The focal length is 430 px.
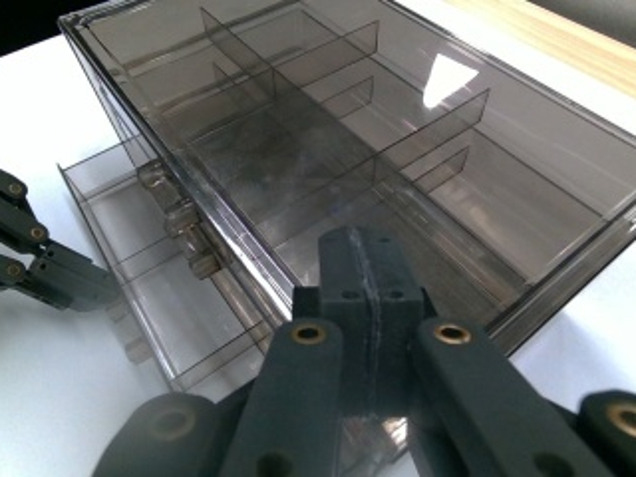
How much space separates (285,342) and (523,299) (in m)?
0.079

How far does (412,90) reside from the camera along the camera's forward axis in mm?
226

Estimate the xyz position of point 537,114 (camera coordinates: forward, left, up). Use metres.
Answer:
(0.173, -0.088, 0.050)

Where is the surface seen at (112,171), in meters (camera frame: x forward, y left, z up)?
(0.288, 0.138, 0.045)

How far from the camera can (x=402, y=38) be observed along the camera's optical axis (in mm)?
218

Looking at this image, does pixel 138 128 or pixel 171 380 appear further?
pixel 171 380

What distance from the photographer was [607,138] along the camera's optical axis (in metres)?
0.153

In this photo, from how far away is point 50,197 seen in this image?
0.277 metres

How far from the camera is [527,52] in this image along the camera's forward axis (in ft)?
1.141

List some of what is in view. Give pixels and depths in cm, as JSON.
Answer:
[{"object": "smoky plastic organizer box", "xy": [450, 80], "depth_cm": 20.3}]

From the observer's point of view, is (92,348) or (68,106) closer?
(92,348)

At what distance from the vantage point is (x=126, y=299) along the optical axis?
23.3 cm

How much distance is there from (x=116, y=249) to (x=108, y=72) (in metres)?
0.107

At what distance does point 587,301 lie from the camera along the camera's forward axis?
0.221 meters

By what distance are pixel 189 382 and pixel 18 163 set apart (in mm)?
211

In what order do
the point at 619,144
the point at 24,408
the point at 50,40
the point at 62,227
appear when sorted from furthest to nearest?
1. the point at 50,40
2. the point at 62,227
3. the point at 24,408
4. the point at 619,144

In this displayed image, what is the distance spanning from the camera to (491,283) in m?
0.219

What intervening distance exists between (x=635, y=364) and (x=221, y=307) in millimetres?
202
